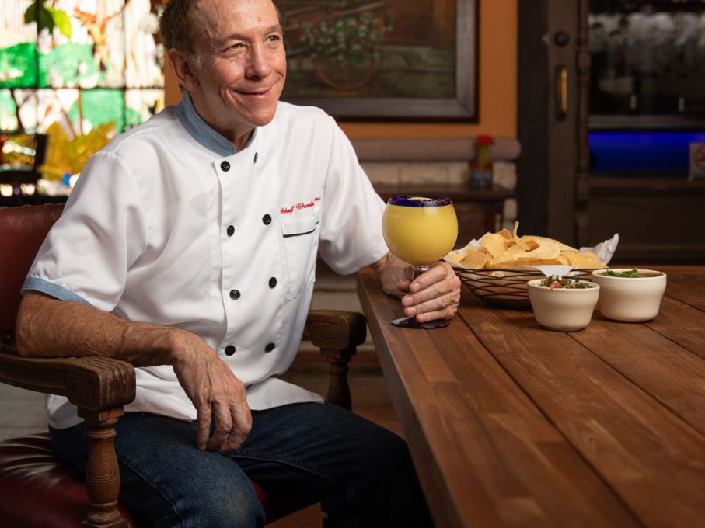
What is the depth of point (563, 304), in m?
1.384
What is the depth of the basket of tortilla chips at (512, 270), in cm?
159.8
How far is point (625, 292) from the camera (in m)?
1.438
